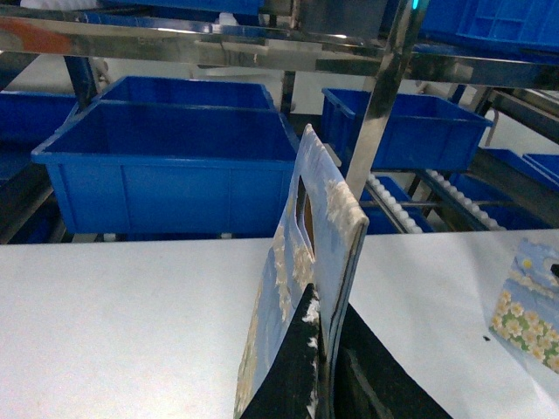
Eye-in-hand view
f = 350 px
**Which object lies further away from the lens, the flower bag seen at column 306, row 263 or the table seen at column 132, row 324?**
table

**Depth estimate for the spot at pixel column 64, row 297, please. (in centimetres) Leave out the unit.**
52.2

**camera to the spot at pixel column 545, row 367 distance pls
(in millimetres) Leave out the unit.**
538

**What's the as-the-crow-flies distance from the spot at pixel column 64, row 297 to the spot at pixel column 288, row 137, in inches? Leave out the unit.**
20.1

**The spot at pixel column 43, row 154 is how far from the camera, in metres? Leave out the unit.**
0.575

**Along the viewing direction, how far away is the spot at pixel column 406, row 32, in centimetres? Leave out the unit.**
43.2

